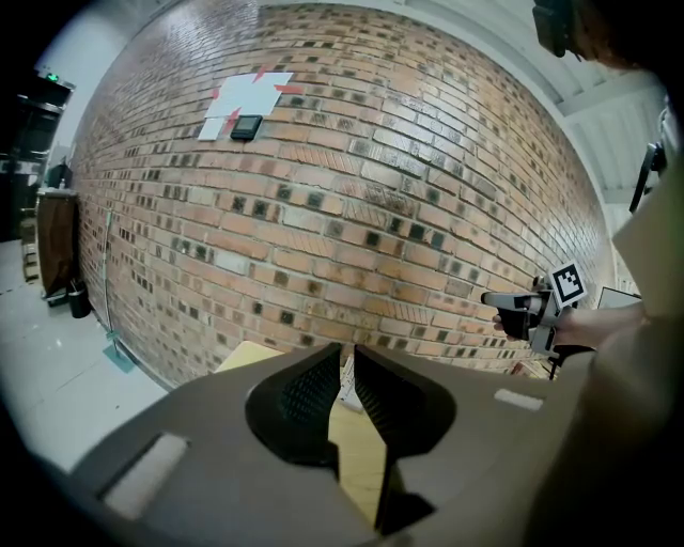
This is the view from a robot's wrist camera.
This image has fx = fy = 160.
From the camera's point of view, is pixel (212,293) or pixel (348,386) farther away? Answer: Pixel (212,293)
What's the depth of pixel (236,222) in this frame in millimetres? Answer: About 423 mm
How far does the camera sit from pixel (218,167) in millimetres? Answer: About 386 mm
